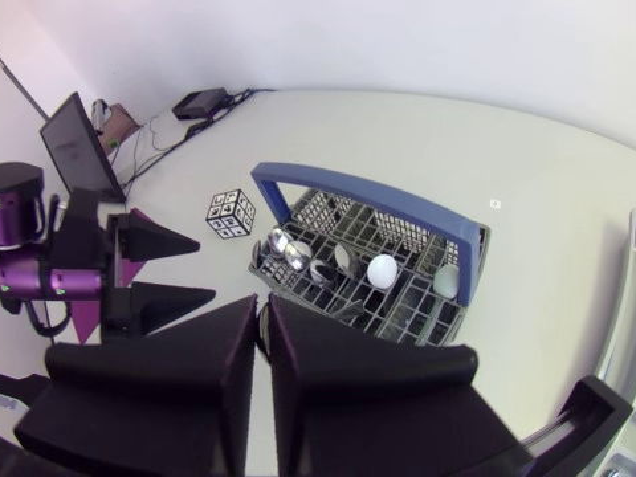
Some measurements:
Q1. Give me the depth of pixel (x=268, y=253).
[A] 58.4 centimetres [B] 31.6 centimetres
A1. [B]

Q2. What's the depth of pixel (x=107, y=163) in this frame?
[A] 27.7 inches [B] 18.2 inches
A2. [A]

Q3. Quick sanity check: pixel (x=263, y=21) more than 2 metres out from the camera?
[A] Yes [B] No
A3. [B]

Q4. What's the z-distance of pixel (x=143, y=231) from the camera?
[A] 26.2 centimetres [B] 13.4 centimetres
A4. [A]

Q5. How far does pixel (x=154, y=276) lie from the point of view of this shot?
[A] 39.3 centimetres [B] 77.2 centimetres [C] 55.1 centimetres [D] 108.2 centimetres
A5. [C]

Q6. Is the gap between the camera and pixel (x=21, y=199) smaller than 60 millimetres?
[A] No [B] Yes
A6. [A]

